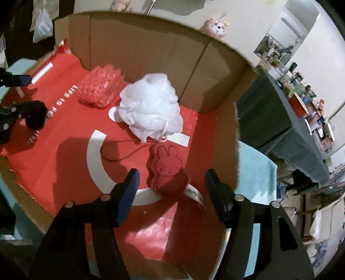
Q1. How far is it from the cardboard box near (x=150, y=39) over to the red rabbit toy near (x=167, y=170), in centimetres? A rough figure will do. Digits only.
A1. 18

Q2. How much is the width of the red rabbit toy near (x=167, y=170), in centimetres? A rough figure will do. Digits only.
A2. 4

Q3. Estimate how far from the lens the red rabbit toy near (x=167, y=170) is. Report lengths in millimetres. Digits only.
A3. 144

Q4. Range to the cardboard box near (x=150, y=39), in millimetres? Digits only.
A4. 157

